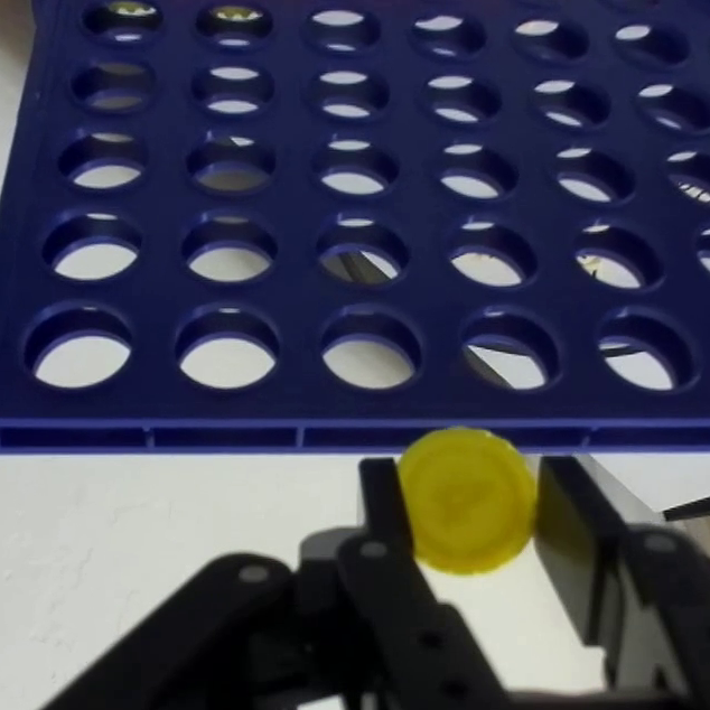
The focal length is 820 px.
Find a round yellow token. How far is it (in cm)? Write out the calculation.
Position in the image: (467, 483)
Edge pixels: (456, 428), (486, 572)
Size in pixels = sqrt((486 - 456)^2 + (572 - 428)^2) = 147 px
Physical size: about 2.9 cm
Distance from the camera = focal length * physical size / size in pixels = 820 * 2.9 / 147 = 16.2 cm
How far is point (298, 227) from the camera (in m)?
0.208
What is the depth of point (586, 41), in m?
0.259
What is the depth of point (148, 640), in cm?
10.4
